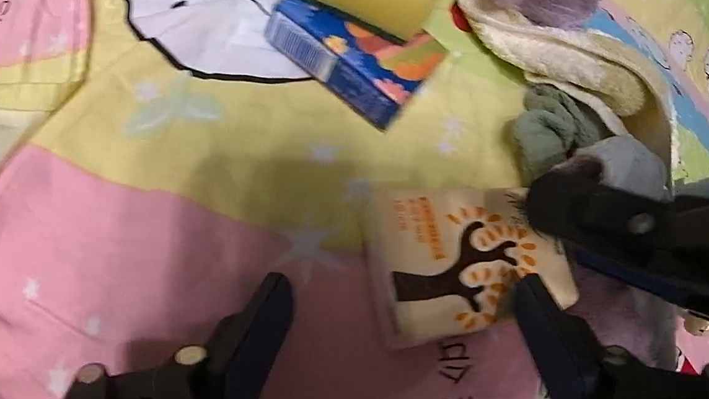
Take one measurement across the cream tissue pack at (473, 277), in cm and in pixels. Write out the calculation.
True size ≈ 4.9 cm
Edges: (454, 189), (484, 329)
Size in pixels = √((484 - 454)² + (329 - 189)²) = 143 px
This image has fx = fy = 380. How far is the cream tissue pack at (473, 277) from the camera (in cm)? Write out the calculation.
Depth = focal length · true size / size in pixels = 380 · 4.9 / 143 = 13.0 cm
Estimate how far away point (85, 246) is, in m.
0.087
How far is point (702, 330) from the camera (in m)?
0.175
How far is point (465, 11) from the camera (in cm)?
22.8
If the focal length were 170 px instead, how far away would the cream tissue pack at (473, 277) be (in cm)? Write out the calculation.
Depth = focal length · true size / size in pixels = 170 · 4.9 / 143 = 5.8 cm
